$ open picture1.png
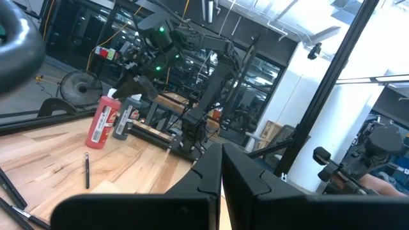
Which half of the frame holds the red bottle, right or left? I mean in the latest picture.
left
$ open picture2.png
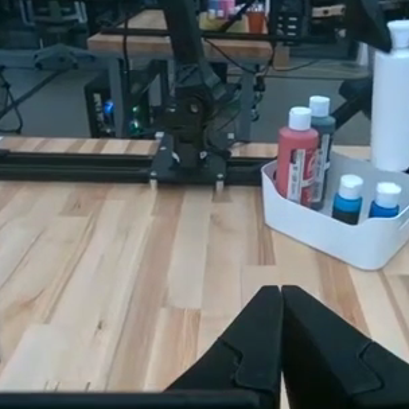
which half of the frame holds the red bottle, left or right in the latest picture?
right
